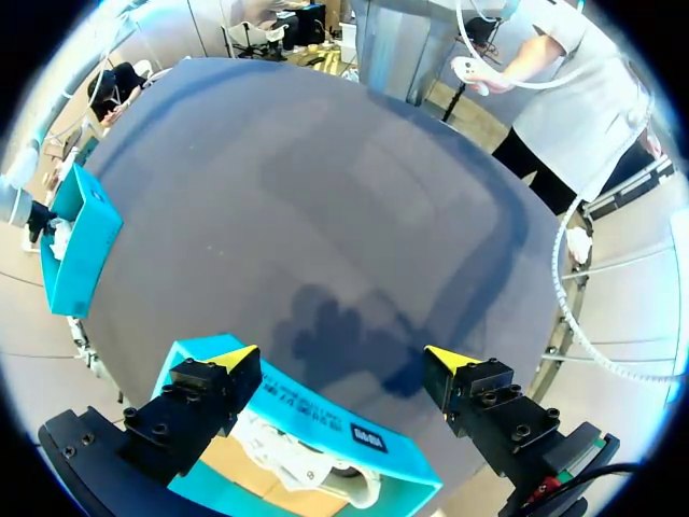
The point at (x=350, y=316) lies at roughly 34.5 cm from the camera.
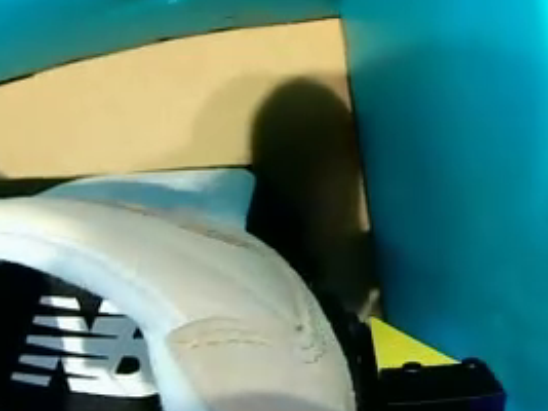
The point at (x=46, y=138) lies at roughly 18.1 cm from the camera.
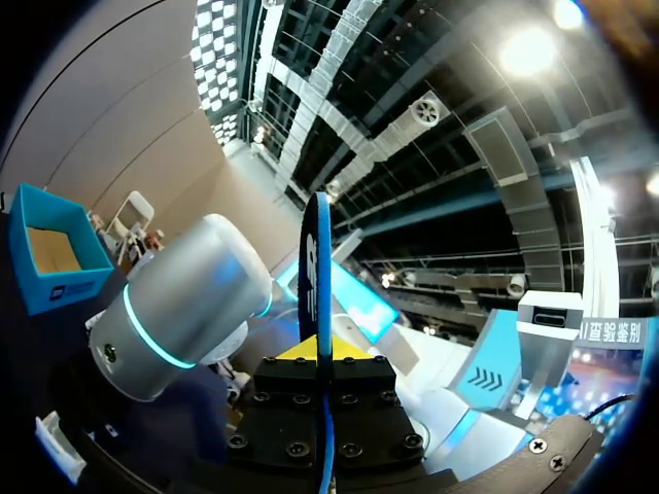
The point at (x=456, y=269) lies at roughly 701.1 cm from the camera.
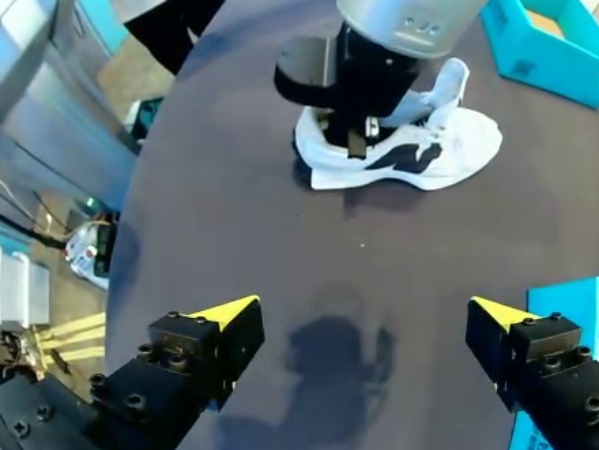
The point at (x=256, y=390) lies at roughly 33.3 cm from the camera.
